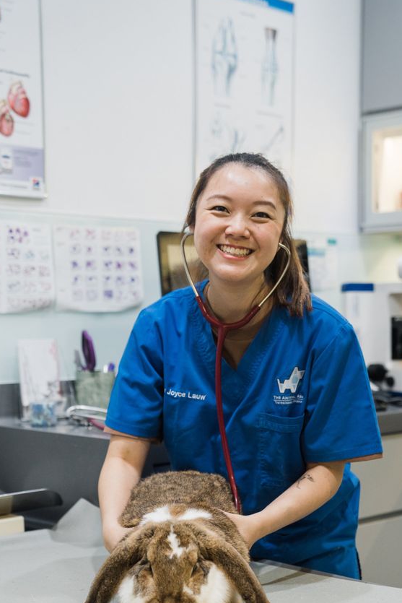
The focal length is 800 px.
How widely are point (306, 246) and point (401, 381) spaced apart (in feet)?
1.86

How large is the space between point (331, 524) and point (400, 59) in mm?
2055

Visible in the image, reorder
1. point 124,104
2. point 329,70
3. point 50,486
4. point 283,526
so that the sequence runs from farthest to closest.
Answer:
point 329,70 → point 124,104 → point 50,486 → point 283,526

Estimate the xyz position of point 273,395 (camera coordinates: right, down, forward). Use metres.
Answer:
(0.12, 0.16, 1.36)

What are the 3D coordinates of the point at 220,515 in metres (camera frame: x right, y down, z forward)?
(0.03, 0.31, 1.14)

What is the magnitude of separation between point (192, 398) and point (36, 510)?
667mm

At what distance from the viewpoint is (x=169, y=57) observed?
250cm

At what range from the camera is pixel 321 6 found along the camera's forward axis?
9.73 ft

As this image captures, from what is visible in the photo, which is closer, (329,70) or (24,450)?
(24,450)

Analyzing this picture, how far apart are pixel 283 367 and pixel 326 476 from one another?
0.19m

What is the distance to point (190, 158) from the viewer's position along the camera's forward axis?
256 cm

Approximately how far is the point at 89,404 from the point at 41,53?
0.95 m

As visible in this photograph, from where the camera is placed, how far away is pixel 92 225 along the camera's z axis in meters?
2.26

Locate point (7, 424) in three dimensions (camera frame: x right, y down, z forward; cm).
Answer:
(-48, 31, 199)

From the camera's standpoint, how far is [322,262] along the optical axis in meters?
2.95

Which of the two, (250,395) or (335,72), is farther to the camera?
(335,72)

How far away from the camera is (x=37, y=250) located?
2136 mm

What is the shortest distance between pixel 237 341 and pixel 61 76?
45.0 inches

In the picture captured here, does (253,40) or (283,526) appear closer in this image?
(283,526)

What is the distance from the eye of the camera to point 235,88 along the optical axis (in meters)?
2.68

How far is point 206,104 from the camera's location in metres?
2.60

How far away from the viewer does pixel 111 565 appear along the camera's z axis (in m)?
1.03

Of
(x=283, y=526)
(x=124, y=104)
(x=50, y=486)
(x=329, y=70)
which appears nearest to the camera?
(x=283, y=526)
